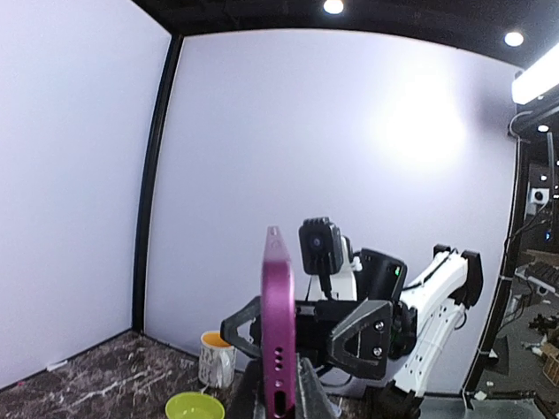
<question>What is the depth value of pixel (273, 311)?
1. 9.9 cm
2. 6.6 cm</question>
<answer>2. 6.6 cm</answer>
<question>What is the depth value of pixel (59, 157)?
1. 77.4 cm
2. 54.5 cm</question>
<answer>2. 54.5 cm</answer>
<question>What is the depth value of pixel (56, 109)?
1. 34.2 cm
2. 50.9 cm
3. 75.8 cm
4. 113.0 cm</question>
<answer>2. 50.9 cm</answer>
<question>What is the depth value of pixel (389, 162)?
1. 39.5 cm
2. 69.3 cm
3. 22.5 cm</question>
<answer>2. 69.3 cm</answer>
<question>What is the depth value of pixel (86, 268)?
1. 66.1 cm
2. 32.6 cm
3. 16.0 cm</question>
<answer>1. 66.1 cm</answer>
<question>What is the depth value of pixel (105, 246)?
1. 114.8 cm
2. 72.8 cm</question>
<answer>2. 72.8 cm</answer>
